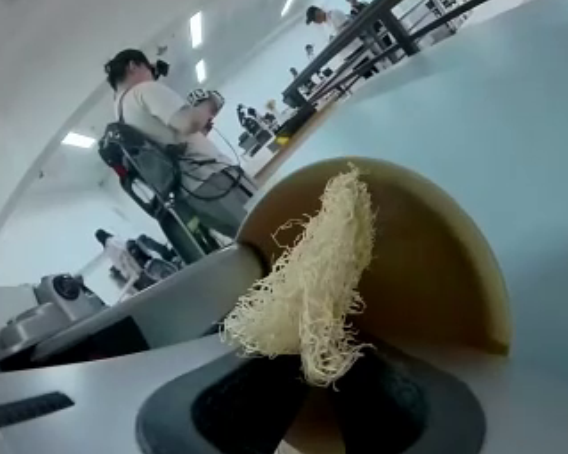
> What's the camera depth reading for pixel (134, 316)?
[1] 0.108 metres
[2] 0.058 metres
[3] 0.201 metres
[1] 0.108 metres
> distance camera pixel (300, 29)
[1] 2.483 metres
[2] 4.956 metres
[2] 4.956 metres
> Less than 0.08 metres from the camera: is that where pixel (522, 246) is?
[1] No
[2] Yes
[1] No
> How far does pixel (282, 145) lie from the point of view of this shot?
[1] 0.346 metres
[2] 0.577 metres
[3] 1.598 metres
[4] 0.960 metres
[3] 1.598 metres
